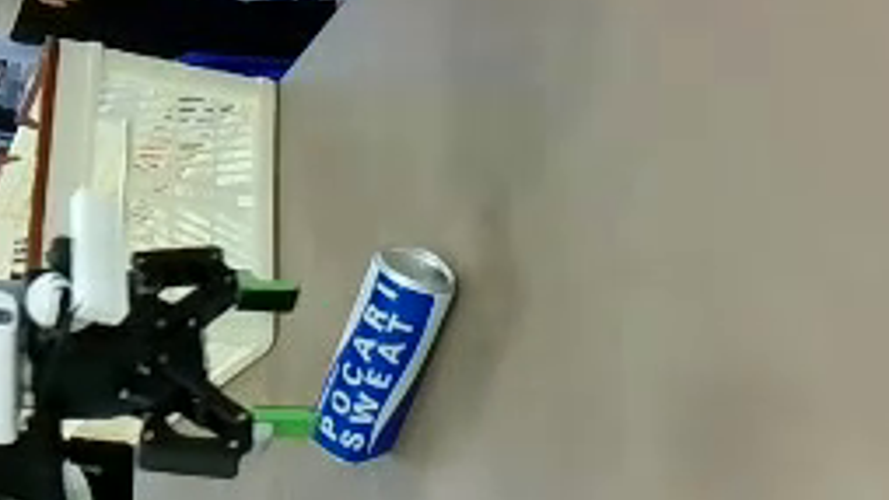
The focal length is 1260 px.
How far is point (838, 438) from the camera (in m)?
0.443
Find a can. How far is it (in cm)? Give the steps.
Position in the image: (400, 305)
Endpoints: (343, 455), (423, 250)
Size in pixels = √((423 − 343)² + (455 − 250)²) = 220 px
Real size ≈ 13.8 cm
Depth = focal length × real size / size in pixels = 1260 × 13.8 / 220 = 79.0 cm
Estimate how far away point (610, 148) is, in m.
0.615
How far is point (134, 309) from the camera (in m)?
0.707
